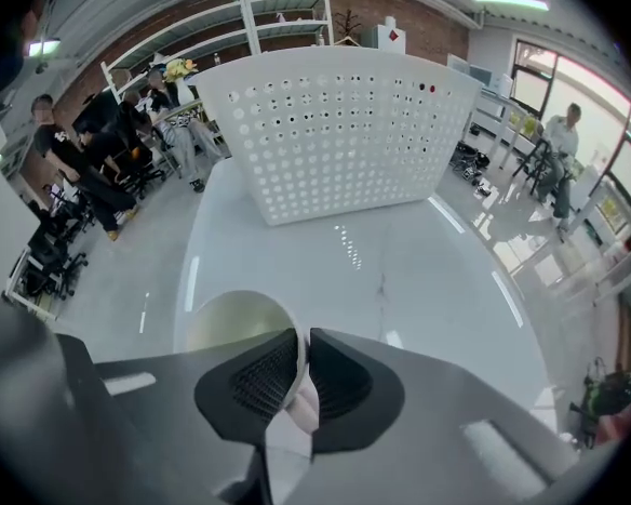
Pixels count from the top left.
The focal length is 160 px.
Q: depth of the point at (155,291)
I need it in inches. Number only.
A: 30.6
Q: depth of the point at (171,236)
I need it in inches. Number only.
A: 40.0
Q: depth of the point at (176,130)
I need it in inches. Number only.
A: 37.0
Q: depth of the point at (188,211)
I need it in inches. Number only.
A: 45.4
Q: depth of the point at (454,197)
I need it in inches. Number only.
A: 38.0
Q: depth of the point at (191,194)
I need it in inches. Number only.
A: 50.9
